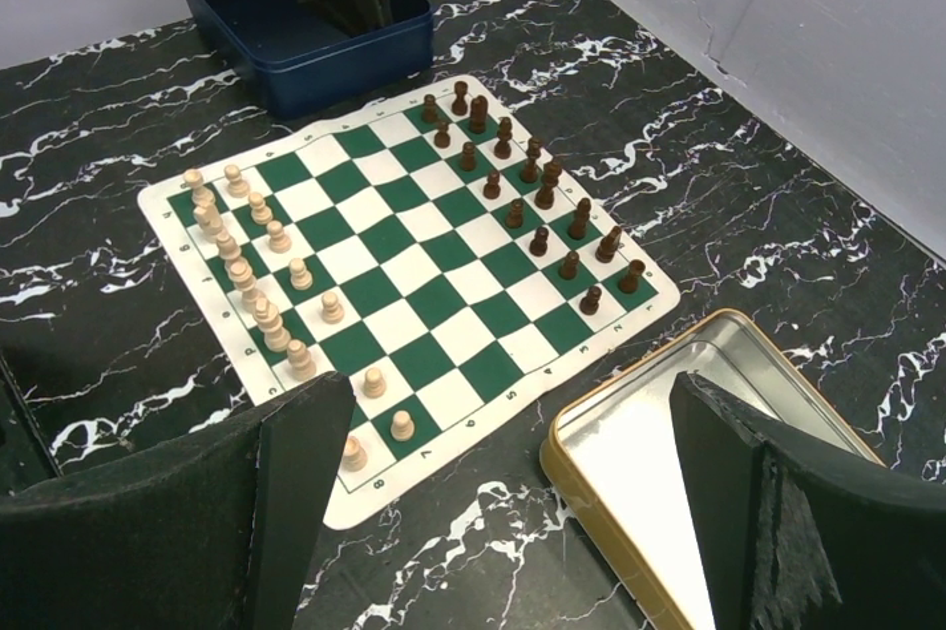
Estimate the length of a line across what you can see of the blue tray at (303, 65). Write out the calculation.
Real span ~ 19.1 cm
Edges: (225, 55), (432, 55)
Span in the image = 432 - 225 = 207 px
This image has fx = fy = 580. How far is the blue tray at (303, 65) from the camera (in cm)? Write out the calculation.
Distance from the camera = focal length * real span / span in the image = 580 * 19.1 / 207 = 53.5 cm
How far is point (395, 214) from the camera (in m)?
0.498
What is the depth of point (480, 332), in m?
0.453
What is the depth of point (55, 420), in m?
0.374
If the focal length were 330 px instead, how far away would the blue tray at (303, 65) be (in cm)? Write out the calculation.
Distance from the camera = focal length * real span / span in the image = 330 * 19.1 / 207 = 30.4 cm
